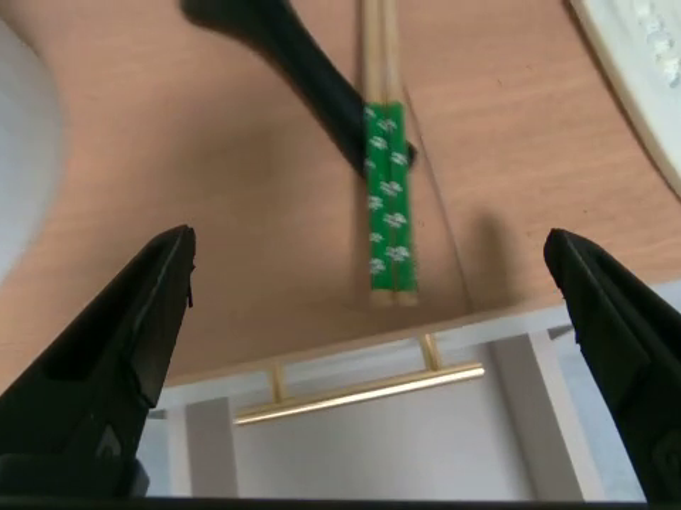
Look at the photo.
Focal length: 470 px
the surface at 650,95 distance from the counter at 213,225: 16.7 centimetres.
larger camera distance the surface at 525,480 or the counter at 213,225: The surface at 525,480.
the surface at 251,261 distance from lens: 17.2 centimetres.
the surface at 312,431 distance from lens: 52.8 centimetres.
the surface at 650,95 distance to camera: 16.6 centimetres.
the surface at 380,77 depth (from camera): 19.5 centimetres.
